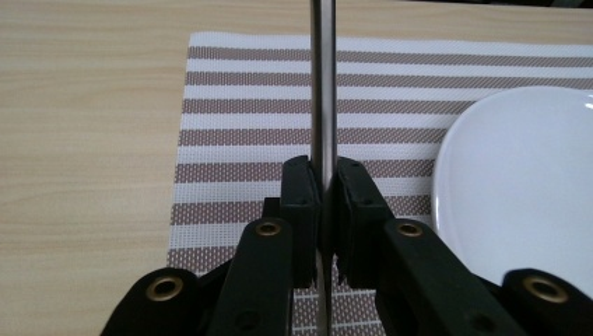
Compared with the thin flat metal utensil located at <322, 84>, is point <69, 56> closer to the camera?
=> Nope
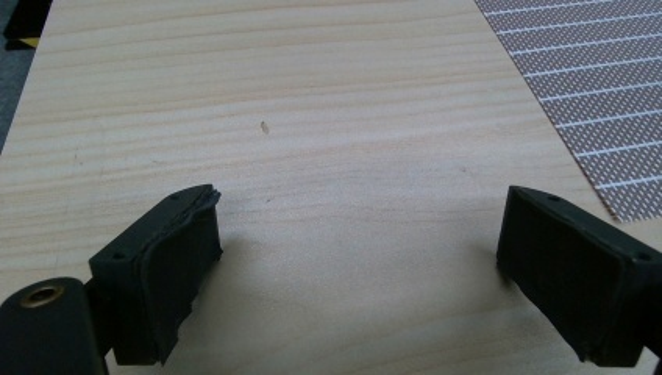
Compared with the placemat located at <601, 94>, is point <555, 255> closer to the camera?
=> Yep
